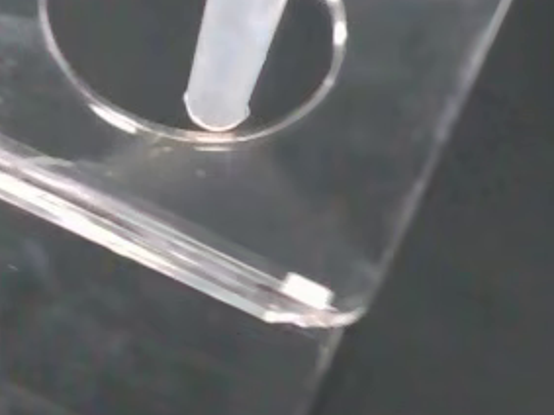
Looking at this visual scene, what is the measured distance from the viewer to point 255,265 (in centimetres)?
37.0

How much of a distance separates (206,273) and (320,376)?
0.155ft

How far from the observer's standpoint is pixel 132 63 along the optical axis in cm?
39.8

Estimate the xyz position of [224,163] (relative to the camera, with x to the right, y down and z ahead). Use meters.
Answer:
(-0.017, -0.014, 0.386)

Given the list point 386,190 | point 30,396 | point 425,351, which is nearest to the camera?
point 30,396

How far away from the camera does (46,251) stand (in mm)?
363

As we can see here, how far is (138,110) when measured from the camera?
1.281 ft

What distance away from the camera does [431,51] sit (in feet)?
1.38

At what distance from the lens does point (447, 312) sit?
0.37 m

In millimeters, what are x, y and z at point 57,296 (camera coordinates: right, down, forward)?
(-63, 26, 356)

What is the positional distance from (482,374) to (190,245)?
98mm

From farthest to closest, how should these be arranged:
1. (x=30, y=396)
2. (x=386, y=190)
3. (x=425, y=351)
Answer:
(x=386, y=190) → (x=425, y=351) → (x=30, y=396)

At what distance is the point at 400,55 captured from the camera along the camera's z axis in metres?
0.42

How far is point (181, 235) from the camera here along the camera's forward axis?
372 millimetres

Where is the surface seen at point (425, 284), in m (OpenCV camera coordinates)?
(0.047, 0.024, 0.376)

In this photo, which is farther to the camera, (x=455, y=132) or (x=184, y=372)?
(x=455, y=132)

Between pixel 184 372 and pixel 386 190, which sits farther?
pixel 386 190

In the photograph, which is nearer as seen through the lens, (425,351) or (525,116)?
(425,351)

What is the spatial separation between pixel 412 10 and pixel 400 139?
54mm

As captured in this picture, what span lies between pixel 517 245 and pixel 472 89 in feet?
0.20

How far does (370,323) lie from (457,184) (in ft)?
0.20

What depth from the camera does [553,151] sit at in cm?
40.7

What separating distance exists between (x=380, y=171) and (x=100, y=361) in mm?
111
